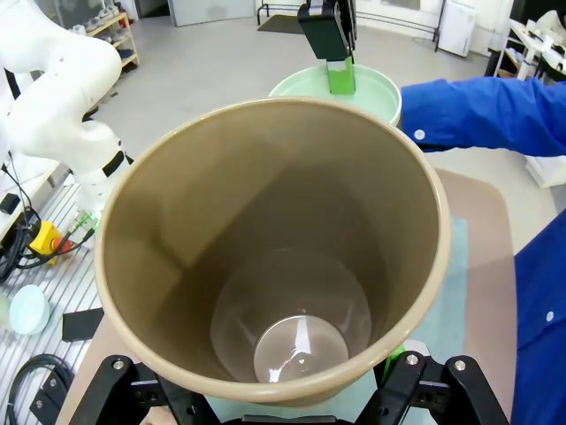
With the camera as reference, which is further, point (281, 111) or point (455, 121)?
point (455, 121)

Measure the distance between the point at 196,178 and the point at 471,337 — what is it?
1.408 ft

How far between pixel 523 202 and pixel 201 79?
8.631ft

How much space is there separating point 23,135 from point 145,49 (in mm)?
3510

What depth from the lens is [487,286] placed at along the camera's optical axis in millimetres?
422

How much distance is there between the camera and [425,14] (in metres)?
2.893

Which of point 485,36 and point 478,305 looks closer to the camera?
point 478,305

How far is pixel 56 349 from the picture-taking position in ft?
1.643

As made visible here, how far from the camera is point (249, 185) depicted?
136 mm

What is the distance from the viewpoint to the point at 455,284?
42.7 cm

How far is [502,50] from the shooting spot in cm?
214.3

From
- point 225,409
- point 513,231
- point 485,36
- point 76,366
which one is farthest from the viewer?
point 485,36

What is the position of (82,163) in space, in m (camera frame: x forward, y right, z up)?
(0.489, -0.365, 0.101)

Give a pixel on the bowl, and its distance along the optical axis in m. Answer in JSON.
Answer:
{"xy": [371, 93], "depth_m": 0.268}

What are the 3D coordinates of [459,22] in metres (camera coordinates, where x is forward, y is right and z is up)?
(2.631, 1.853, 2.113)

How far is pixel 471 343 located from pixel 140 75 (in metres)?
3.225

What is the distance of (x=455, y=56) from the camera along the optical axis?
289.3 cm

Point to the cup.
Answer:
(264, 248)

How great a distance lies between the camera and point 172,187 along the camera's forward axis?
0.116 metres
